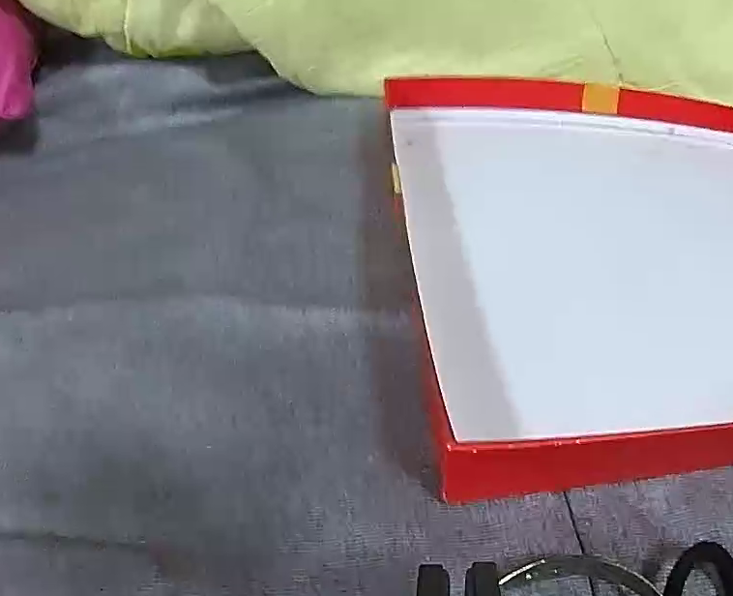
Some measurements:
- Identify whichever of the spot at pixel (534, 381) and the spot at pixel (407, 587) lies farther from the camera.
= spot at pixel (534, 381)
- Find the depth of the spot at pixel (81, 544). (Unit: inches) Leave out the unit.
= 6.4
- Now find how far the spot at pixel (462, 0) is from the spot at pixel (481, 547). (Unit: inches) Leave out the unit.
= 13.6
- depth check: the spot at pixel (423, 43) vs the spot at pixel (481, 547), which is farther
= spot at pixel (423, 43)
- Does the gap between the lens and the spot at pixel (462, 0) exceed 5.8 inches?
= yes
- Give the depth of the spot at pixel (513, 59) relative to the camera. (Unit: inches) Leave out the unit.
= 15.0
